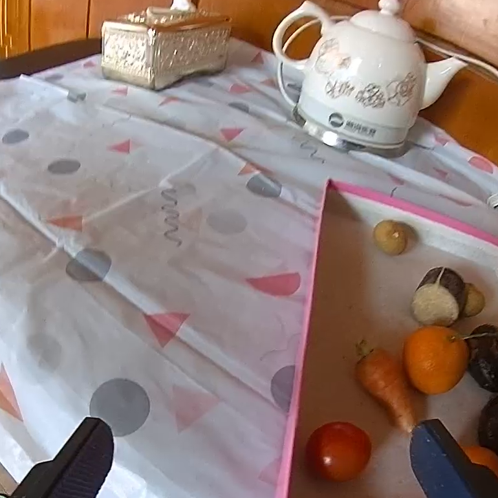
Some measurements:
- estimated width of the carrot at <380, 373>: 2.1 centimeters.
